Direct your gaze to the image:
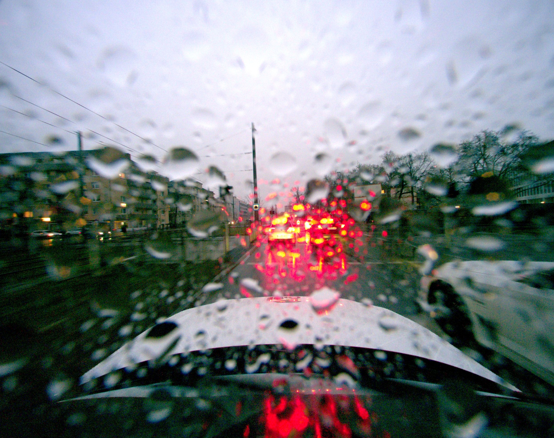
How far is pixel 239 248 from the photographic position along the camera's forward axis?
1017 cm

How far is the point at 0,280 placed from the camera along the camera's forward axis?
5863 mm

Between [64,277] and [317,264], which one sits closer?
[64,277]

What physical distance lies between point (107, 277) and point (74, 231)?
4970 cm

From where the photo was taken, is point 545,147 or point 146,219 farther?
point 146,219

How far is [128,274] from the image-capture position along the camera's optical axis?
5.78 metres

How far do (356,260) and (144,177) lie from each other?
210ft

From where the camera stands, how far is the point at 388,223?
32.3 m

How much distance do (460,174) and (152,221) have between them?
78281 mm

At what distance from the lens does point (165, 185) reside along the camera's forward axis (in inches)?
2505

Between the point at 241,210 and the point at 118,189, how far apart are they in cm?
4462

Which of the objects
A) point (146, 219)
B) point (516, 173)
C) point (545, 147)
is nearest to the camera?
point (545, 147)

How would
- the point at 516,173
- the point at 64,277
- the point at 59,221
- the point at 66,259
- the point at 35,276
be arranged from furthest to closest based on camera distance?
the point at 59,221 > the point at 516,173 > the point at 66,259 > the point at 35,276 > the point at 64,277

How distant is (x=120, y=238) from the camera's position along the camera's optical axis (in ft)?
25.8

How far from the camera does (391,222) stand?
1257 inches

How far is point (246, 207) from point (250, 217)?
0.93m

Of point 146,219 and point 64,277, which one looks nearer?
point 64,277

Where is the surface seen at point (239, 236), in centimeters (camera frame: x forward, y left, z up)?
(1780, 360, -161)

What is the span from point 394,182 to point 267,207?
2245cm

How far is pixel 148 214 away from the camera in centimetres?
5596

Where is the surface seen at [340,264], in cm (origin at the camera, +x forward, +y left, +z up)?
(1107, -320, -244)

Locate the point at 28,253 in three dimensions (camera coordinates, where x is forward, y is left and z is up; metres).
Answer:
(12.27, 14.95, -2.09)

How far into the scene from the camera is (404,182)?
1193 inches
